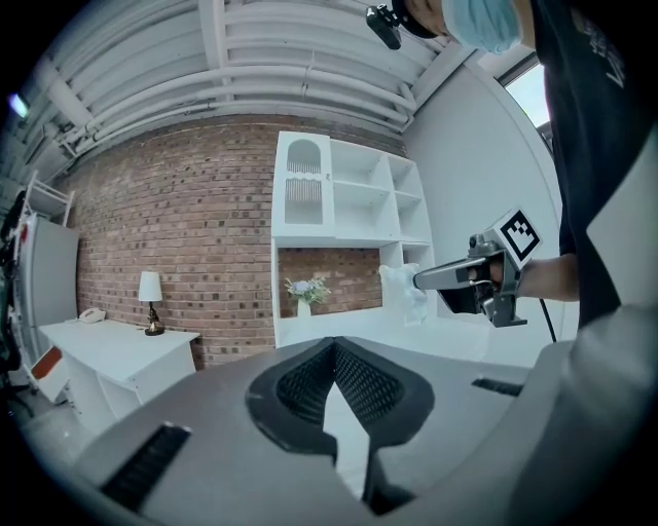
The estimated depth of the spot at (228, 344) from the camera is 0.834 m.
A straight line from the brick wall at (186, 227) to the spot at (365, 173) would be 1.399 m long.
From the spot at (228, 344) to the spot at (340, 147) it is 1.491 m.
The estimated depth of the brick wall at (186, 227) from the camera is 0.828 m.
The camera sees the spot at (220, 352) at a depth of 0.810 m.
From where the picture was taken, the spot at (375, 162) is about 1.035 m away.
